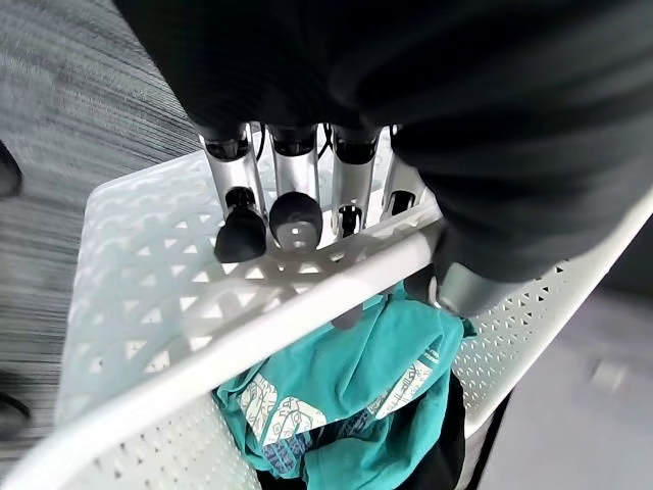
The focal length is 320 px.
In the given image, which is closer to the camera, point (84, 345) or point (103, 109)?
point (84, 345)

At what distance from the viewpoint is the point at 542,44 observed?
38mm

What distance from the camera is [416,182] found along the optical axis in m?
0.128

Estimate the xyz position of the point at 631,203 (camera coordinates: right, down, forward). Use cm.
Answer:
(5.1, -1.1, 5.4)

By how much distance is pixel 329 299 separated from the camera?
0.293ft

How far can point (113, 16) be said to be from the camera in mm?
445

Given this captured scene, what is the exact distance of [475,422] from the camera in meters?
0.322

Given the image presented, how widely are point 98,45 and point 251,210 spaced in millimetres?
528

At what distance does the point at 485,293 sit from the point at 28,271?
0.636m

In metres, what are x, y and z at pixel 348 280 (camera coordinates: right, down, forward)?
(0.005, 0.004, 0.090)

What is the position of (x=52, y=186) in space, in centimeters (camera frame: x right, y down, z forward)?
(-40.8, -11.6, 46.5)

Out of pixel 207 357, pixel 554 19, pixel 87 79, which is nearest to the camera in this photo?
pixel 554 19

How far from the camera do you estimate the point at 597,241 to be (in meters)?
0.062

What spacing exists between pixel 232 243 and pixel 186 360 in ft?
0.138

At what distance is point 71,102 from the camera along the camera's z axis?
0.449 meters

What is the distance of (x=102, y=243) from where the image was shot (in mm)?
139

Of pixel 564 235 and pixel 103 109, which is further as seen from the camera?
pixel 103 109

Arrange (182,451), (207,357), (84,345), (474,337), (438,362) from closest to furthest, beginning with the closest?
(207,357)
(84,345)
(182,451)
(438,362)
(474,337)

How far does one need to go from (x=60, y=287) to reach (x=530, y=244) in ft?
2.130

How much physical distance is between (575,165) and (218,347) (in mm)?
83

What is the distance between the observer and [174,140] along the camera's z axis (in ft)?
1.755

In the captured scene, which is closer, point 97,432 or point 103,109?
point 97,432

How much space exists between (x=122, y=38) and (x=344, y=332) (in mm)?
543
